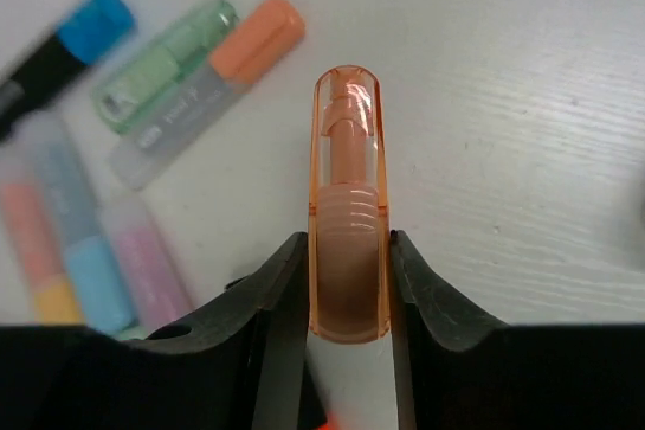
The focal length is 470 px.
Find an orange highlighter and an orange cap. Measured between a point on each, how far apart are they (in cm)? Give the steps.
Orange highlighter: pixel (17, 196), depth ~ 23.2 cm
Orange cap: pixel (266, 36), depth ~ 21.2 cm
Difference in the image plane ~ 14.9 cm
Depth difference = 23.2 - 21.2 = 2.0 cm
Total distance = sqrt(difference in the image plane**2 + depth difference**2) = sqrt(14.9**2 + 2.0**2) = 15.0 cm
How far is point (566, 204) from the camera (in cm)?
20.0
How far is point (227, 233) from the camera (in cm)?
22.6
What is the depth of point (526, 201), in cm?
20.3
